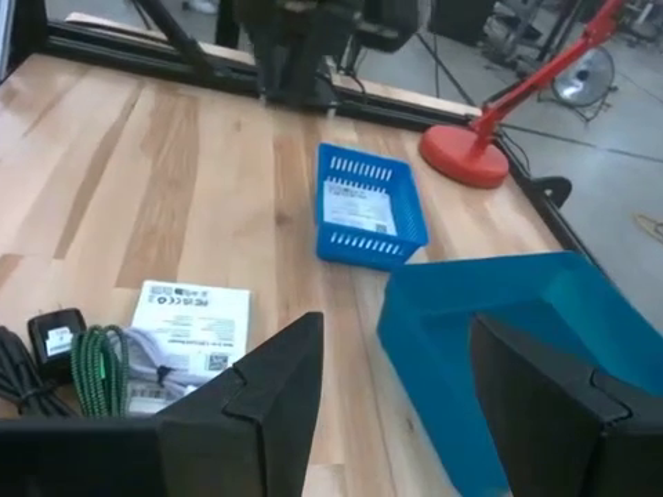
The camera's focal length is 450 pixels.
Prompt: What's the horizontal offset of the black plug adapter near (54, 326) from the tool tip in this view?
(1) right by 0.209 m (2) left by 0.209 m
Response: 2

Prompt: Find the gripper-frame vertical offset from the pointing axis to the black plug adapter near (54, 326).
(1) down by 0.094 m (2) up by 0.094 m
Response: 1

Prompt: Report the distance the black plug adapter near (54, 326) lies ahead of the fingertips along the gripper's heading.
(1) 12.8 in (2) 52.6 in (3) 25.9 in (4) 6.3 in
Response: 4

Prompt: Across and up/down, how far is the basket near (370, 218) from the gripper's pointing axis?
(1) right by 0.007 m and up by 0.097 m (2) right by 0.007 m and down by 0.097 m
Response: 2

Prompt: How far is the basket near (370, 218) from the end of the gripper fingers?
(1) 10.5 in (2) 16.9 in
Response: 2

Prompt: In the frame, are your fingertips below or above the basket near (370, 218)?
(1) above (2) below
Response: 2

